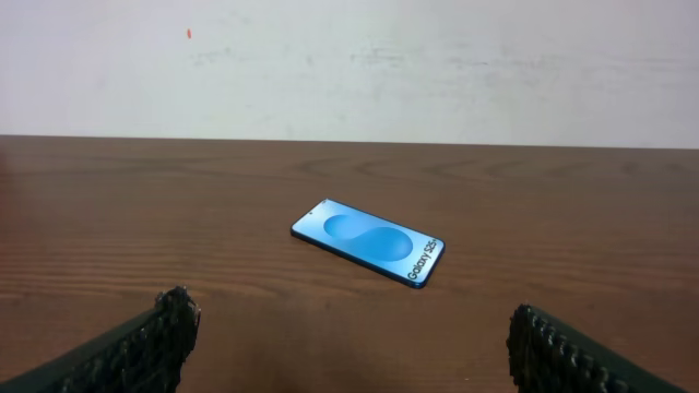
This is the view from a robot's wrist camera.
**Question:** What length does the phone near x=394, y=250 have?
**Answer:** 155 mm

